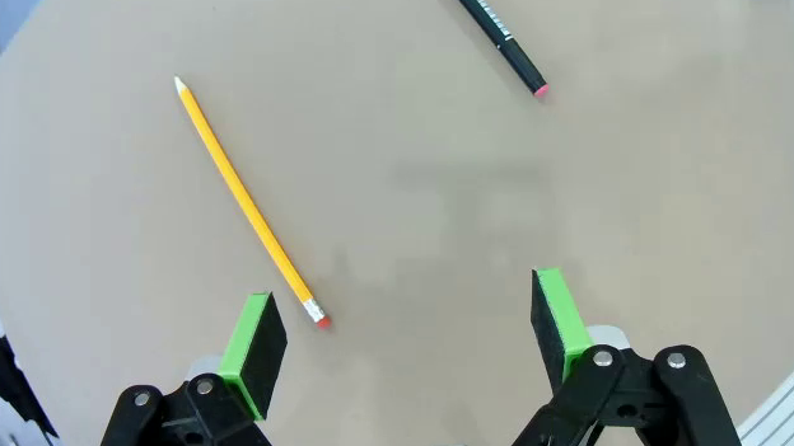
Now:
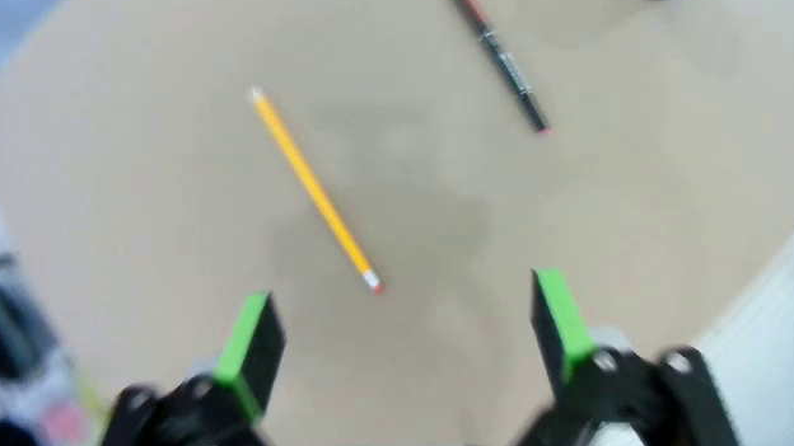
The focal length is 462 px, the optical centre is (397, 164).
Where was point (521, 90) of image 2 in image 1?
[504, 37]
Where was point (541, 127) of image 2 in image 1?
[536, 86]
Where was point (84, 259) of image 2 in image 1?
[30, 284]
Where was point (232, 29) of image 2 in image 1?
[161, 17]
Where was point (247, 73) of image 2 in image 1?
[173, 61]
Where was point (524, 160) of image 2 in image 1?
[520, 133]
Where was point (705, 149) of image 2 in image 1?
[779, 99]
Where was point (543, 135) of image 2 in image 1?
[541, 95]
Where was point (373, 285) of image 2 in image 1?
[317, 318]
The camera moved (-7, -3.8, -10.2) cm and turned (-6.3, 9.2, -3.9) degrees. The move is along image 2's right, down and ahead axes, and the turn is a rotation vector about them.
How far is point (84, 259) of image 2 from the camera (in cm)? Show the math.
Same point in image 1: (30, 284)
Lens distortion: too large to triangulate
Depth by eye ≈ 34.7 cm
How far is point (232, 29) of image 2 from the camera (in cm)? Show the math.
Same point in image 1: (161, 17)
Lens distortion: too large to triangulate
Depth by eye ≈ 34.9 cm
